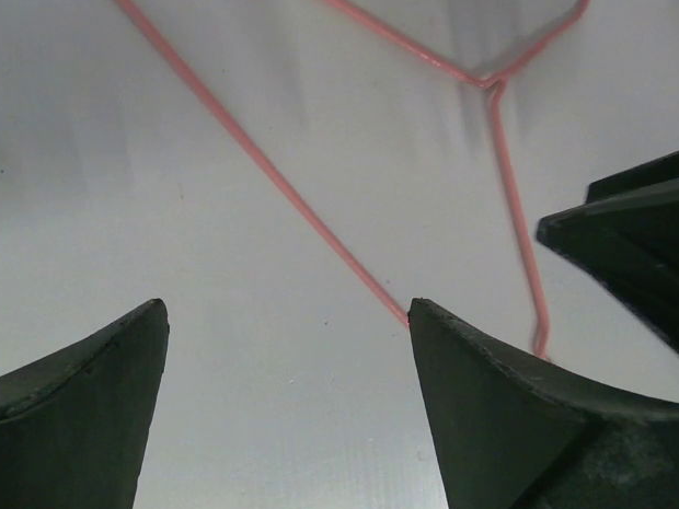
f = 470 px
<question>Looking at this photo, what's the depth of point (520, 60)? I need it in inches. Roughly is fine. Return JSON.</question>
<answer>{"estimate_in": 10}</answer>
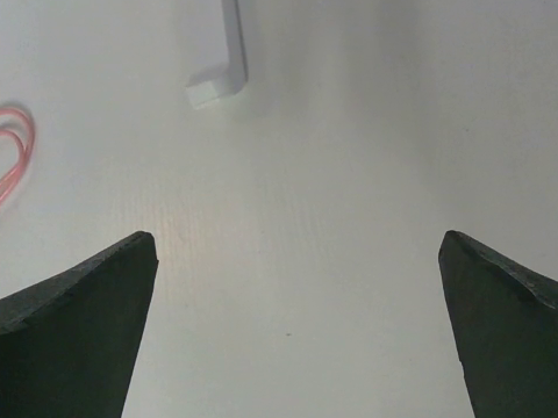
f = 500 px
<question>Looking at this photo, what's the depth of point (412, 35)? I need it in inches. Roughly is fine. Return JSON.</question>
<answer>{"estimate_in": 11}</answer>
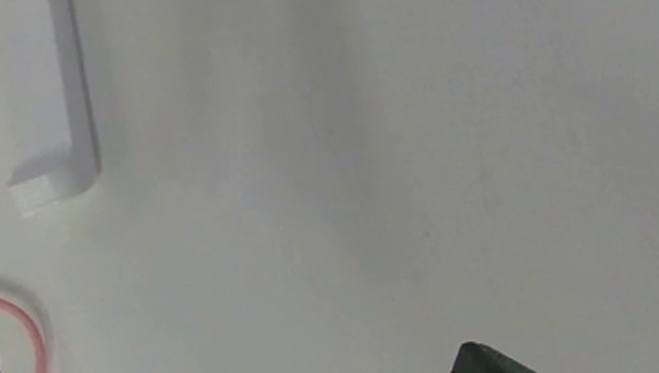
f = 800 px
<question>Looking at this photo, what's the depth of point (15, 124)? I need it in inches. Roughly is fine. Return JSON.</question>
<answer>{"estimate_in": 13}</answer>
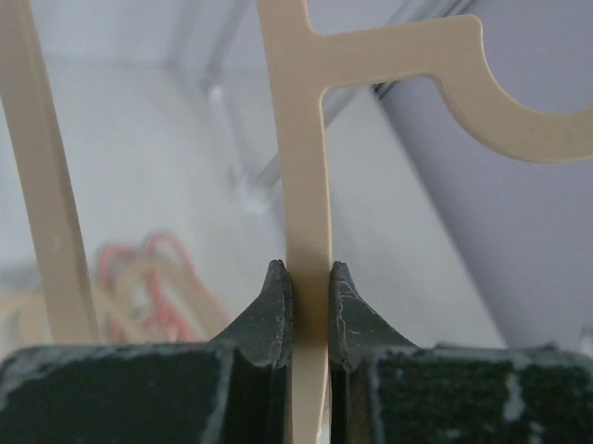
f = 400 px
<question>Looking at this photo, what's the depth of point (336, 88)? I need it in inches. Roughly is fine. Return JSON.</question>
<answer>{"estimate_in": 5}</answer>
